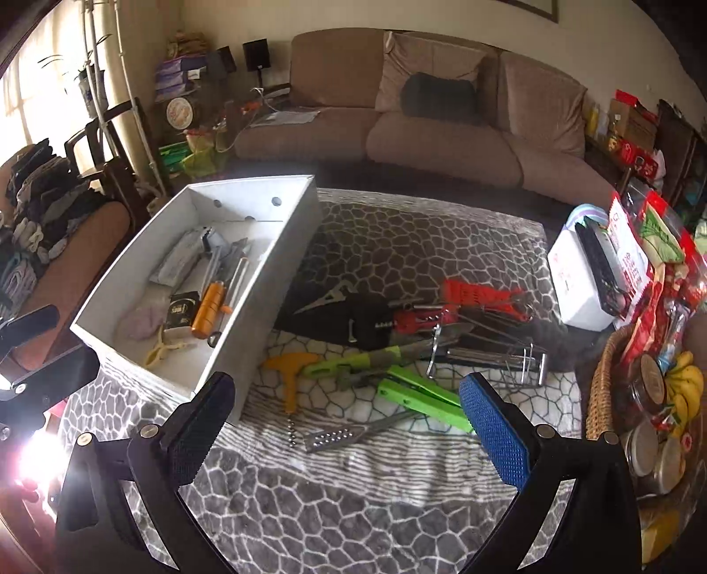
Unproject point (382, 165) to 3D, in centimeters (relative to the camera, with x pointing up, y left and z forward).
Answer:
(49.8, -13.7, 97.1)

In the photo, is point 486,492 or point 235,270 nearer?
point 486,492

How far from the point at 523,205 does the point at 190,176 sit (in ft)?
5.492

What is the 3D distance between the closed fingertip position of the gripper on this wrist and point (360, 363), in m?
0.196

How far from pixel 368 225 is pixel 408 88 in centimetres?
102.1

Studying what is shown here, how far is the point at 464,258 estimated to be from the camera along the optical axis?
45.8 centimetres

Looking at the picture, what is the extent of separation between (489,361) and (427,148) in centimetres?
87.2

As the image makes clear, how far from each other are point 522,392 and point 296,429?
0.978 feet

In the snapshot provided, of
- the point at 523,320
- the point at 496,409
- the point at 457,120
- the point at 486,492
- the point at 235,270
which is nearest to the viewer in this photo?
the point at 496,409

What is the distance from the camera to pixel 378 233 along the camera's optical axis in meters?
0.505

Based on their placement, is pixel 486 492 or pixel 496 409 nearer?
pixel 496 409

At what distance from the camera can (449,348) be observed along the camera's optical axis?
1.086 feet

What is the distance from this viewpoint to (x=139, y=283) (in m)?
0.407

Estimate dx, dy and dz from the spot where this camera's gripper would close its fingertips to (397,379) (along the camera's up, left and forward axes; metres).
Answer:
(-0.064, -0.057, 0.172)

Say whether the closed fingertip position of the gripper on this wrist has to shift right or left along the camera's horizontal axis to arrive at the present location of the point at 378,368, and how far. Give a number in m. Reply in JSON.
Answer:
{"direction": "right", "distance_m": 0.035}

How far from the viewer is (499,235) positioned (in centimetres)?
49.8

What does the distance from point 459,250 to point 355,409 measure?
0.340 m

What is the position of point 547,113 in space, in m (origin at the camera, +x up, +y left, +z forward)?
(0.947, -1.055, 0.898)

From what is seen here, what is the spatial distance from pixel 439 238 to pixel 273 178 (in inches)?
12.98

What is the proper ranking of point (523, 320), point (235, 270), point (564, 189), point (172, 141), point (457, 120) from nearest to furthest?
point (523, 320), point (235, 270), point (564, 189), point (457, 120), point (172, 141)

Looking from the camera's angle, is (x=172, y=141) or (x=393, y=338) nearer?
(x=393, y=338)

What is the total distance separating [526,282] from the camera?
414mm

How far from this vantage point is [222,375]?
0.327 ft

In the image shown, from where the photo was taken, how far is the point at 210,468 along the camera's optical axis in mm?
247

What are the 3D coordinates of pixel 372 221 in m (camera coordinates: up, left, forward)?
(0.143, -0.050, 0.530)

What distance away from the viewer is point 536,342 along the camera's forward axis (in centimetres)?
33.9

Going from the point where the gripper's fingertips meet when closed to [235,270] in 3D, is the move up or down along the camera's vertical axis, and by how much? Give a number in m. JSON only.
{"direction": "up", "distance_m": 0.074}
